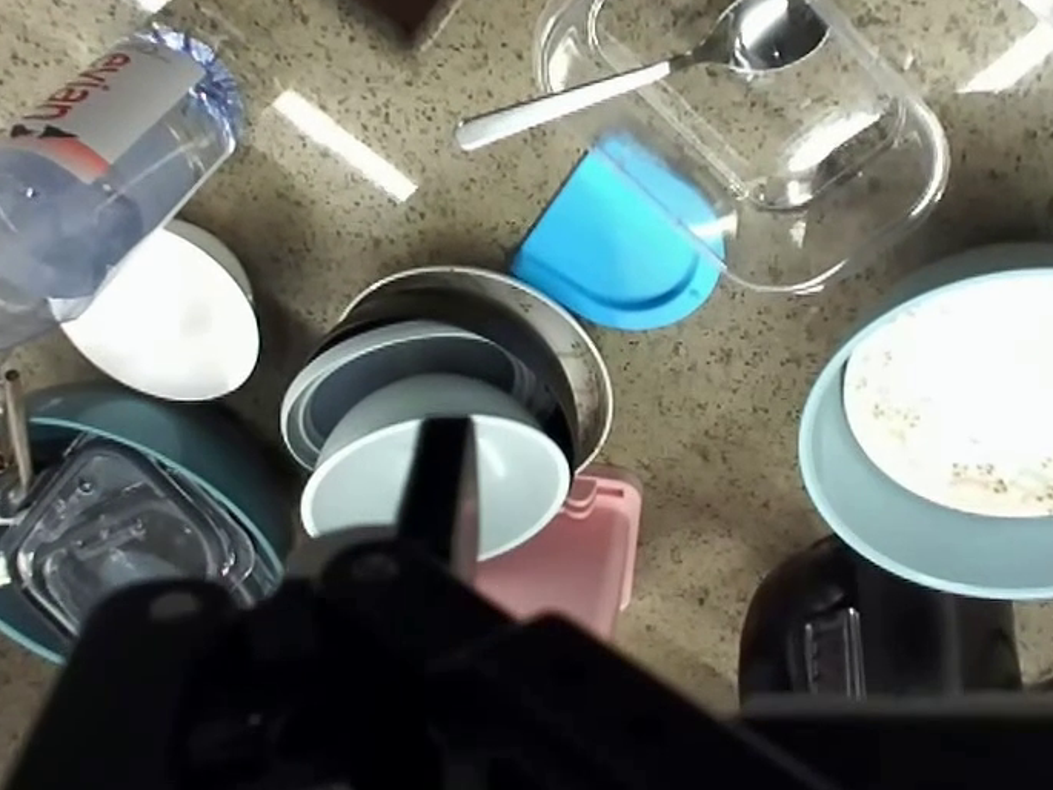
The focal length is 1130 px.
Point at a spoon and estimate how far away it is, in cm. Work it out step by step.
Pixel: (773, 31)
Opposite edges: (458, 132), (815, 13)
Size in the image = sqrt((815 - 458)^2 + (132 - 13)^2) = 376 px
Physical size: about 17.7 cm
Depth = focal length * physical size / size in the image = 1130 * 17.7 / 376 = 53.2 cm
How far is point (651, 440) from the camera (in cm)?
72.7
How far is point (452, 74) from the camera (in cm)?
59.5
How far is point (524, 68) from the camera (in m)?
0.58
